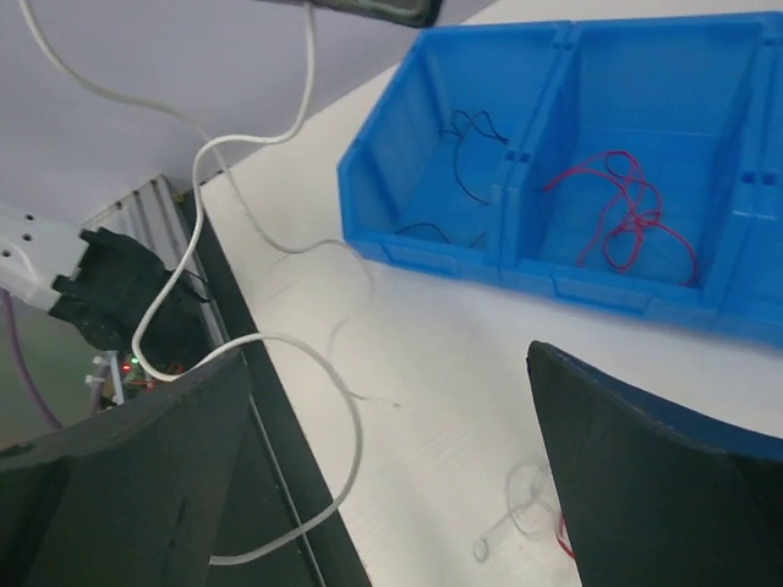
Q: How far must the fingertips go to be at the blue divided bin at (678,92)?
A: Approx. 42.9 centimeters.
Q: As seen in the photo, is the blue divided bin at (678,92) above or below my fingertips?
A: Above.
